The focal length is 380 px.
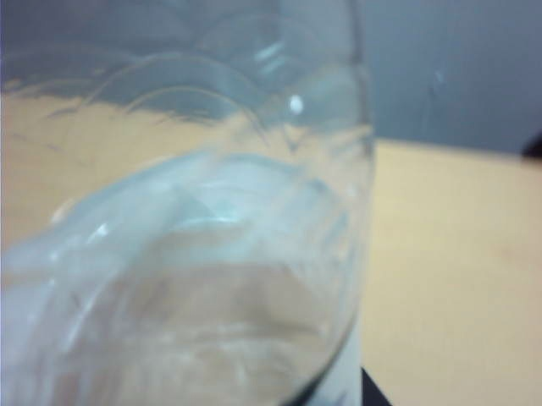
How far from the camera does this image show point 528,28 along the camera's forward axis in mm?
1349

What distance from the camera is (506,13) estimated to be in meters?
1.349

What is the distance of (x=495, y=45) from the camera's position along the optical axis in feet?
4.600

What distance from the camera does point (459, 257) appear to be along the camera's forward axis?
30.6 centimetres

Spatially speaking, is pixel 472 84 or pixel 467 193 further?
pixel 472 84

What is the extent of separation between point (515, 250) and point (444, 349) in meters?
0.133

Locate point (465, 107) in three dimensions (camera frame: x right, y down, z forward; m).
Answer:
(0.747, -0.371, 1.527)

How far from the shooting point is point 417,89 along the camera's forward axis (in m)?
1.550

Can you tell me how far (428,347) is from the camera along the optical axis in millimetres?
236

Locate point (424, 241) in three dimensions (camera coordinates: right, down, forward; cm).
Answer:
(12.4, 3.3, 32.2)

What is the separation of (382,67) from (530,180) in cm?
125.7

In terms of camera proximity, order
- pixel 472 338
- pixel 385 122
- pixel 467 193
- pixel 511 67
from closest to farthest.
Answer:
1. pixel 472 338
2. pixel 467 193
3. pixel 511 67
4. pixel 385 122

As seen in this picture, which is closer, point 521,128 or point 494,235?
point 494,235

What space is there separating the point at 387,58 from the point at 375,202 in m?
1.335

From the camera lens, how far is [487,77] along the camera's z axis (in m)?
1.456

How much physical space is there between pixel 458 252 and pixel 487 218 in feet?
0.217

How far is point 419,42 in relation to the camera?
4.832ft

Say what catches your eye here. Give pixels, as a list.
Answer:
- mineral water bottle (196, 237)
